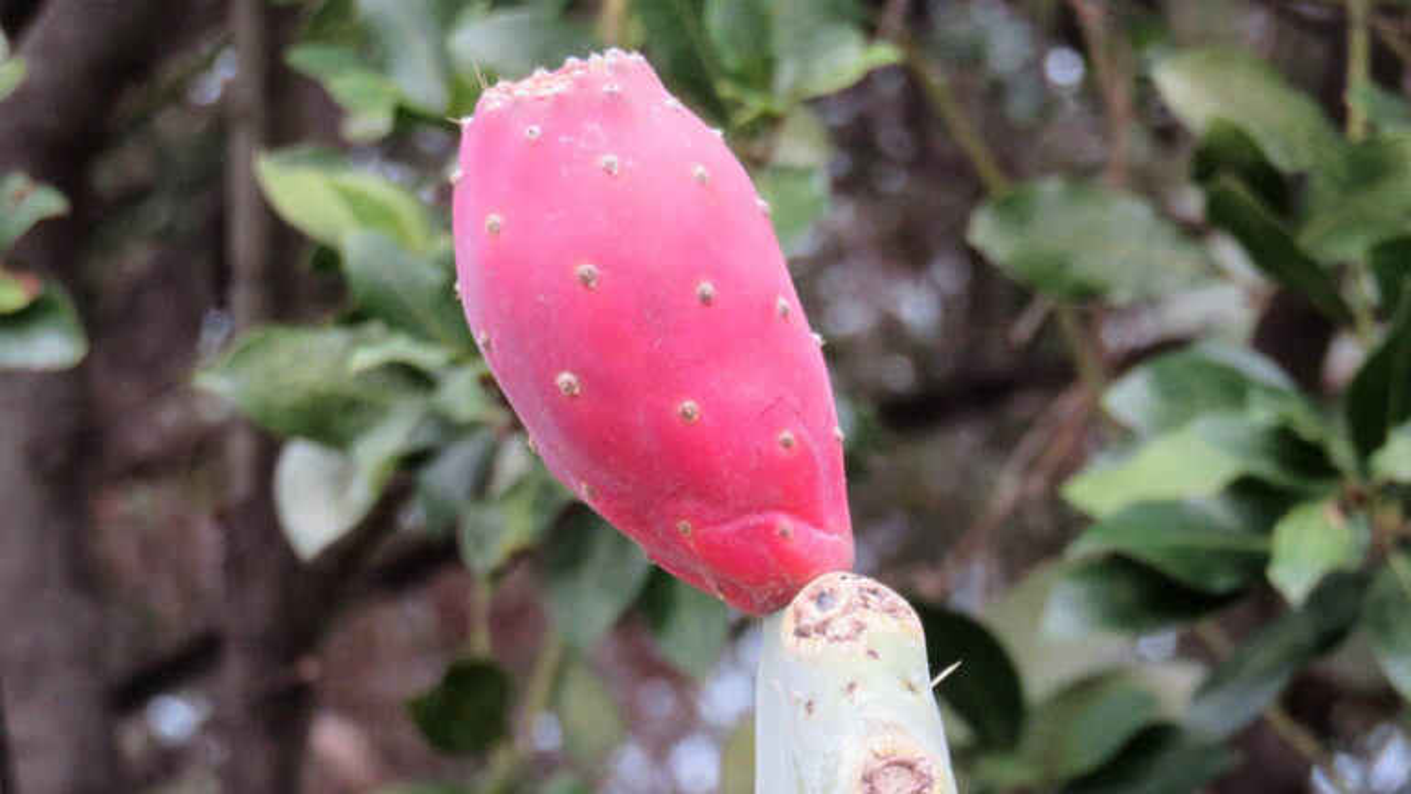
Query: Not the length, the width: how wide is the pink prickly pear fruit at (653, 328)? Roughly is fine.
Result: About 41 mm
Query: Guess the length of the pink prickly pear fruit at (653, 328). Roughly is fine.
Result: About 80 mm
Query: From this vantage point, how far off is the ridged tip of fruit at (557, 79)? Roughly is fine.
Result: About 379 mm
